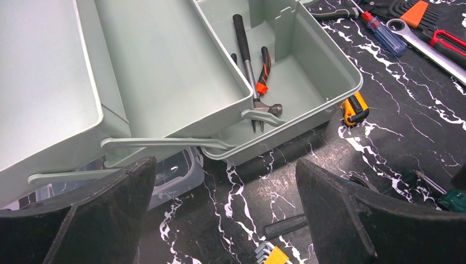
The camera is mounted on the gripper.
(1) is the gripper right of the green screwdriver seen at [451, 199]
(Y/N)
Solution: N
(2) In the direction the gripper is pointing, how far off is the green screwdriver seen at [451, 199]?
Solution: Roughly 43 millimetres
